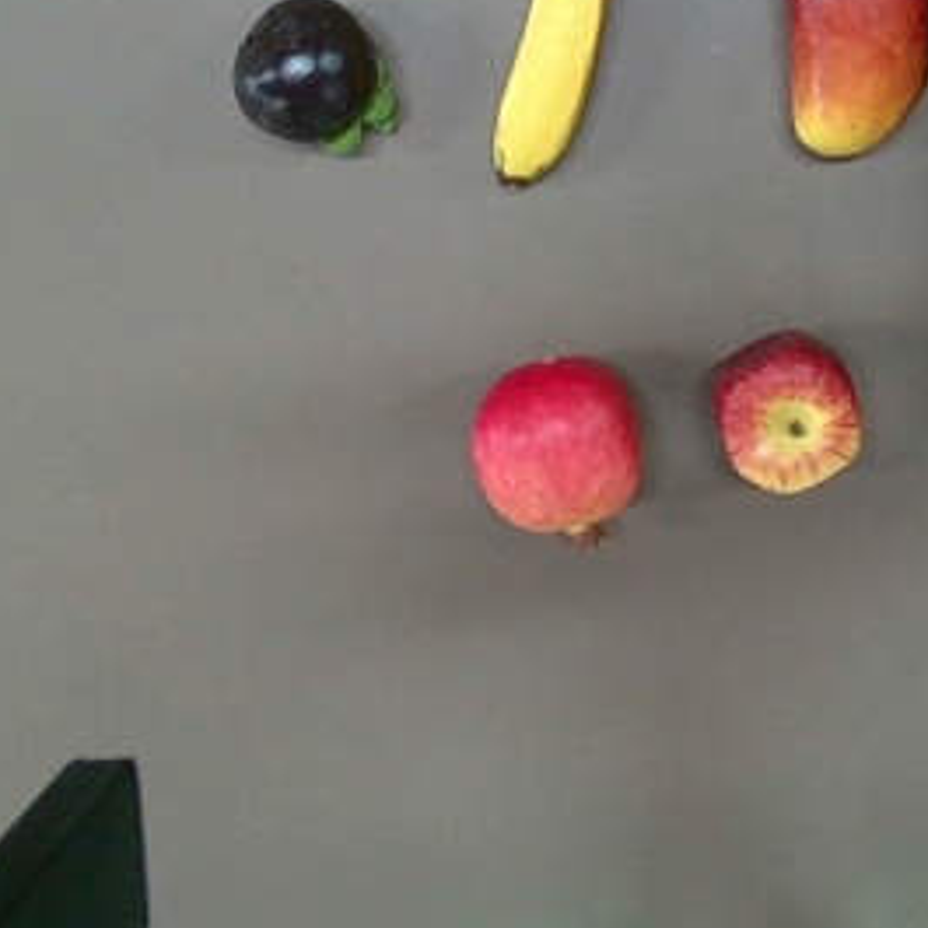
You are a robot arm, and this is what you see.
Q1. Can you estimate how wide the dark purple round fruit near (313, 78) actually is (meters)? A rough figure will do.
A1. 0.06 m

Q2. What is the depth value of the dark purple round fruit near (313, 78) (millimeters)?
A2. 563 mm

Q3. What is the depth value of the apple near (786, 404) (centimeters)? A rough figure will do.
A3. 58 cm

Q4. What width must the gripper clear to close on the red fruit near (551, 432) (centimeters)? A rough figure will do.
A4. 7 cm

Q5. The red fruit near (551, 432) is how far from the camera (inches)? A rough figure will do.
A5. 23 in

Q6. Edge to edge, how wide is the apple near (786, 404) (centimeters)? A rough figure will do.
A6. 6 cm

